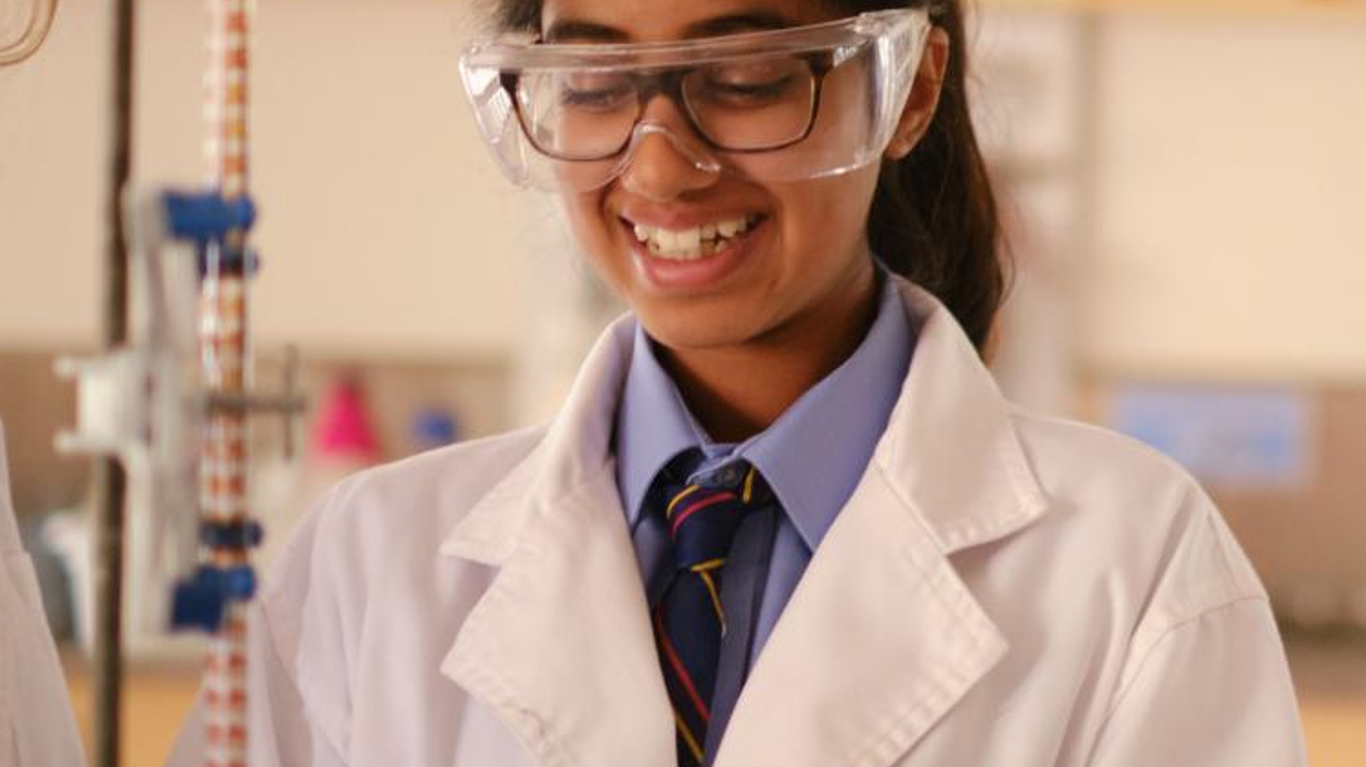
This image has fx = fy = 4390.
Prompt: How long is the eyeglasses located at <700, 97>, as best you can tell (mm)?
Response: Approx. 160 millimetres

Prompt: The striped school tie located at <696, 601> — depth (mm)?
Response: Approx. 1614 millimetres

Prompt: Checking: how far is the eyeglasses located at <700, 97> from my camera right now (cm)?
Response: Approx. 159.3 centimetres

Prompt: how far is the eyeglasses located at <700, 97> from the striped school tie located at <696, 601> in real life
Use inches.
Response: Approx. 7.3 inches

